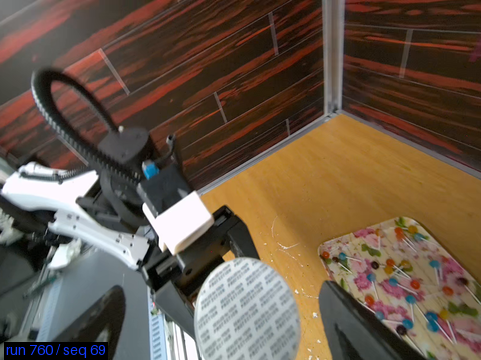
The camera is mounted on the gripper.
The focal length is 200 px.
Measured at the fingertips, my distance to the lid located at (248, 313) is 0.020 meters.
